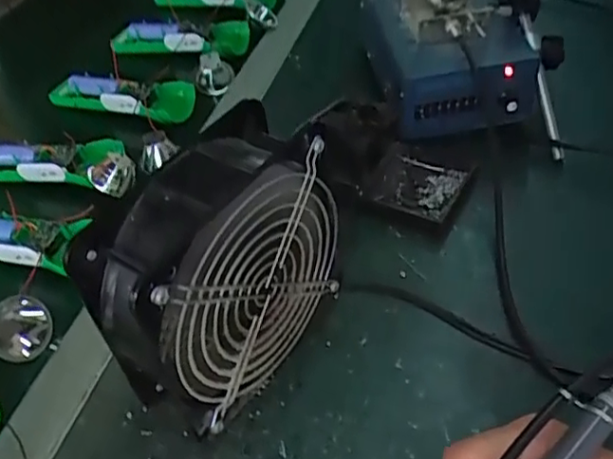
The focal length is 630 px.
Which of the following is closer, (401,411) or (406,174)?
(401,411)

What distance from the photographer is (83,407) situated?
1.241ft

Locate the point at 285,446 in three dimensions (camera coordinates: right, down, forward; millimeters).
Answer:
(-12, 124, 360)

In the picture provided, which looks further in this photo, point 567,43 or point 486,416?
point 567,43

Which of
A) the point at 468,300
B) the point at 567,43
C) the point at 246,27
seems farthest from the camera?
the point at 246,27

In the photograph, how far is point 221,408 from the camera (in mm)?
354

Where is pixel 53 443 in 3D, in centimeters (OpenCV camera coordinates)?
(-14.8, 12.6, 36.8)

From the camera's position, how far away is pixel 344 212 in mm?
456

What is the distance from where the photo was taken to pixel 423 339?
39.9 cm

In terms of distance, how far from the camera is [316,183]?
33.9 cm

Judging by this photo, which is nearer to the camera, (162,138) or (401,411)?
(401,411)

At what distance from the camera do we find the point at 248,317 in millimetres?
339

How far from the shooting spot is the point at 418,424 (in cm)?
36.6

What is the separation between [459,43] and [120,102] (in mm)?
282

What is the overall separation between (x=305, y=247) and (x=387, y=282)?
0.095 metres

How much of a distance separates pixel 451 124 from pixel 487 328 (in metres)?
0.162

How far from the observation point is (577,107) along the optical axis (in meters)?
0.638

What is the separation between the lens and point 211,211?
289mm

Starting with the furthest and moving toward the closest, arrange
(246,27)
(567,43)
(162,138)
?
1. (246,27)
2. (162,138)
3. (567,43)

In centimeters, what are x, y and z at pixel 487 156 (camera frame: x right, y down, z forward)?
(14.0, -5.7, 48.8)

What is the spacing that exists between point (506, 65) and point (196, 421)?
11.87 inches

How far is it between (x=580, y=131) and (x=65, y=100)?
544 mm

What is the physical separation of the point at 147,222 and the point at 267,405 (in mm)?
147
